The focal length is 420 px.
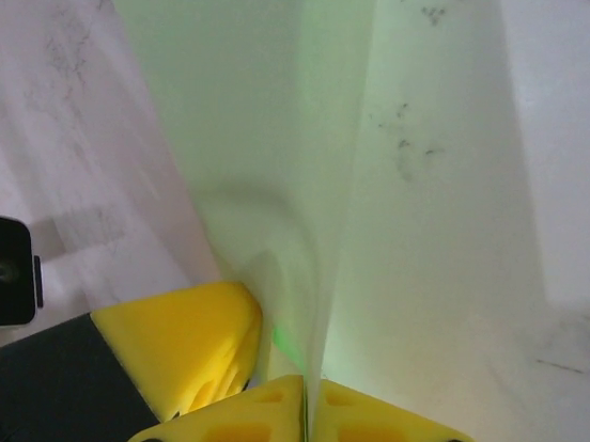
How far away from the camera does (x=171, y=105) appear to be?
5.20 inches

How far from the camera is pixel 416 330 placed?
0.267 feet

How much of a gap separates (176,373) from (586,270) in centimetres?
8.9

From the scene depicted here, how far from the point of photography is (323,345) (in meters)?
0.11

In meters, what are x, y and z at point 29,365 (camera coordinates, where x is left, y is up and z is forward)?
(0.069, -0.038, 0.108)

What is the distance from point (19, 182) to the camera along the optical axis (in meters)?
0.53

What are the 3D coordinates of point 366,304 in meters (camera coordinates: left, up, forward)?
(-0.016, -0.018, 0.091)

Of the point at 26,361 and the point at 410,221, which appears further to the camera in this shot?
the point at 26,361

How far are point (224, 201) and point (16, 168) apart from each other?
528 millimetres

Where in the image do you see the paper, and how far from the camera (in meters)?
(261, 137), 0.098 meters

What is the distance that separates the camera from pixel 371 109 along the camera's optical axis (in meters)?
0.07

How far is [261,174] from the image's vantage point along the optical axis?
10.3 cm

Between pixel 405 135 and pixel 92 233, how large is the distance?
1.016 feet

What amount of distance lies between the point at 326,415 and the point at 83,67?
187 mm

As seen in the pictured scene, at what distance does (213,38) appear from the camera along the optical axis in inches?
3.95

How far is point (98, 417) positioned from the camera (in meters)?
0.10

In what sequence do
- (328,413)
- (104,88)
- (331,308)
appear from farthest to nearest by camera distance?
(104,88) > (331,308) > (328,413)

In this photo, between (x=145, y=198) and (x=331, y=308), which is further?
(x=145, y=198)
